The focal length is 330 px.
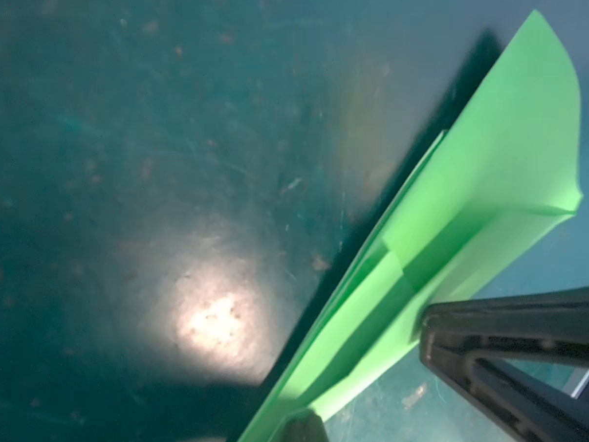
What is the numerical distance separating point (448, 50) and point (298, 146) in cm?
6.5

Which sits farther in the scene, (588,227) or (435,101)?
(588,227)

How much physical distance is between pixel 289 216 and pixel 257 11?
0.142 ft

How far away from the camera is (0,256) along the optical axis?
0.180ft

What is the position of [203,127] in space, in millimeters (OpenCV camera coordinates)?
(-19, -18, 69)

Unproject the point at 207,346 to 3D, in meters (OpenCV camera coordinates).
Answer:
(-0.020, 0.027, 0.077)

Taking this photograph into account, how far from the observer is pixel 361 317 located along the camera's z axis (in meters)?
0.10

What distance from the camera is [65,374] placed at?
0.204ft

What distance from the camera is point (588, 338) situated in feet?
0.25

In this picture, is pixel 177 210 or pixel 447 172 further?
pixel 447 172

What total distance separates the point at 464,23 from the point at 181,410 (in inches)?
5.34

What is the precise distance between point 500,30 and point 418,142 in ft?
0.19

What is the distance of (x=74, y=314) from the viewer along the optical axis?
6.2 cm

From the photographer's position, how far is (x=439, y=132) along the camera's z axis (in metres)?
0.11

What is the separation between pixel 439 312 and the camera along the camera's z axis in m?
0.11

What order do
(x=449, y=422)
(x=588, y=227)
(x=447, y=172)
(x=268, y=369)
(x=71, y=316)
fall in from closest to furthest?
(x=71, y=316) → (x=268, y=369) → (x=447, y=172) → (x=449, y=422) → (x=588, y=227)

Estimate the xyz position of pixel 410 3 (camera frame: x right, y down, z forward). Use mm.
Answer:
(34, -58, 94)

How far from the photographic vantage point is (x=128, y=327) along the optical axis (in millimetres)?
67

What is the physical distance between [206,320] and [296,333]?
0.03 meters

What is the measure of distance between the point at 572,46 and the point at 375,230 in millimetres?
146

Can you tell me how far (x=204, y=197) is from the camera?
71 mm

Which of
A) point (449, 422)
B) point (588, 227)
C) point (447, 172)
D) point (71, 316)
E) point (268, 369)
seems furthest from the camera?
point (588, 227)

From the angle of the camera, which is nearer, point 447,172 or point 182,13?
point 182,13
